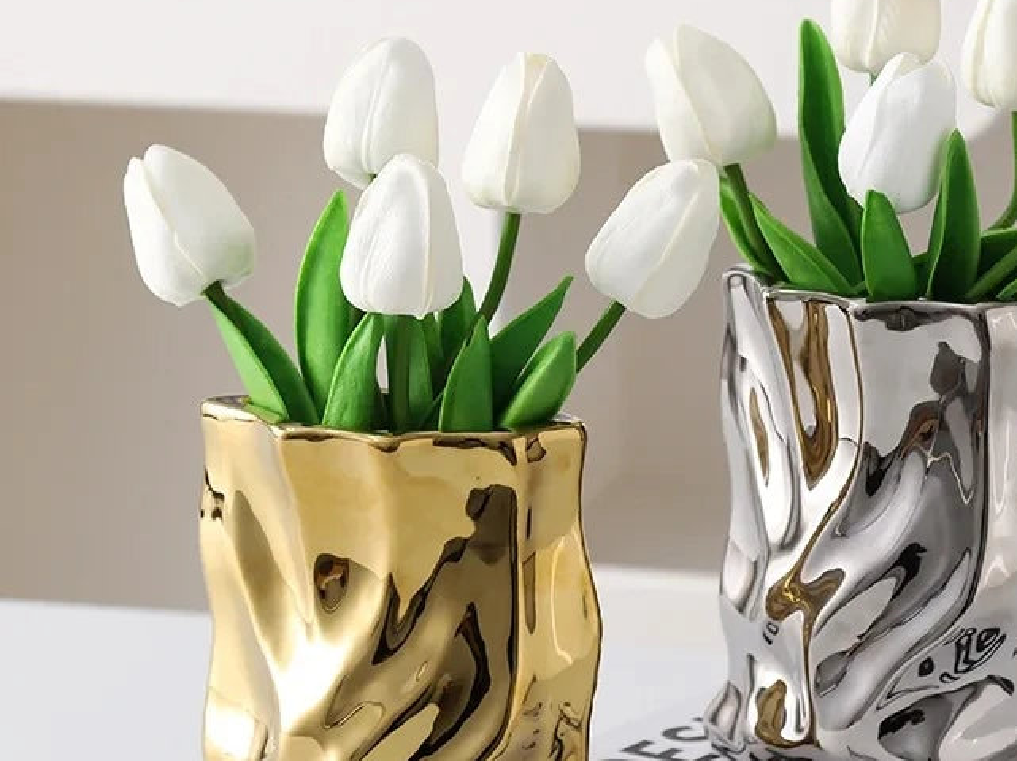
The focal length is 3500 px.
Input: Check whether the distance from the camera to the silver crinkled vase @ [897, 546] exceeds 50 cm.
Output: yes
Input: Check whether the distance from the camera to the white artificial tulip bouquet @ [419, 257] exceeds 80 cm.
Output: yes
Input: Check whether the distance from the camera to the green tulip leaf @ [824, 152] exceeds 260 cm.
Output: no
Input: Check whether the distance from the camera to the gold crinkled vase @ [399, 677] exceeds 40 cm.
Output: yes
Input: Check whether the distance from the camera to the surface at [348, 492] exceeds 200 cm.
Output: no
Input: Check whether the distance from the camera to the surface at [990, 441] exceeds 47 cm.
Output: yes
